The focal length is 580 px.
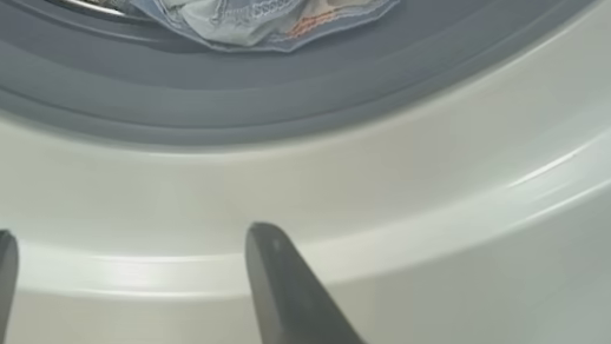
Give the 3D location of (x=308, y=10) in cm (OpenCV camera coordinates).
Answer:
(0.1, -6.4, 23.3)

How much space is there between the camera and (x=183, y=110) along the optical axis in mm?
211

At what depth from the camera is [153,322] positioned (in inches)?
10.84

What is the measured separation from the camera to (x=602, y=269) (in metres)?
0.322

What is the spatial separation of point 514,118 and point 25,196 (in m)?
0.197

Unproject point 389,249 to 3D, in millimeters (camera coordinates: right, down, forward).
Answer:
(35, 34, 280)

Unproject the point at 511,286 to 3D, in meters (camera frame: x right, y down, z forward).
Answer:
(0.095, 0.055, 0.316)

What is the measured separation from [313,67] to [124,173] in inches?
3.29

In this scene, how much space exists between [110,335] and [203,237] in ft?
0.237

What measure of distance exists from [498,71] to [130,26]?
5.77 inches

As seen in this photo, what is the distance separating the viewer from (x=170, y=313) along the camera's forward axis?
0.273 meters

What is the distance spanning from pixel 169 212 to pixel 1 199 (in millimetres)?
70

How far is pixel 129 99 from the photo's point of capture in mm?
204

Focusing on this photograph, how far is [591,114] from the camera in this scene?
25.9 centimetres

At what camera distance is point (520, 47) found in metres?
0.229

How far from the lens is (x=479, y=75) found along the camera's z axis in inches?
9.22

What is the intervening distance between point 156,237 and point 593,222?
0.187m

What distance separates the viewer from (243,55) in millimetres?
232
